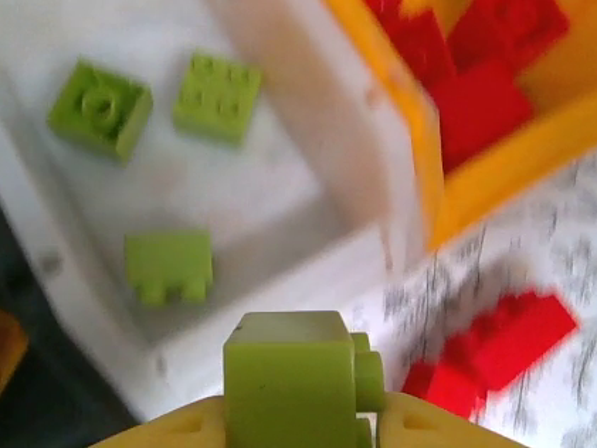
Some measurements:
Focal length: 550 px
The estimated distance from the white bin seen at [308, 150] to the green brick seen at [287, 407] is 7.2 inches.
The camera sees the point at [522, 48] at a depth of 9.2 inches.
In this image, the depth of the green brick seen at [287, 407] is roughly 3.1 inches.
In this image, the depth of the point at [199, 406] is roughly 3.4 inches.
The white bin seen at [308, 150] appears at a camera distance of 9.8 inches.
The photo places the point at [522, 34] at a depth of 9.4 inches.
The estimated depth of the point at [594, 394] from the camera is 9.7 inches.
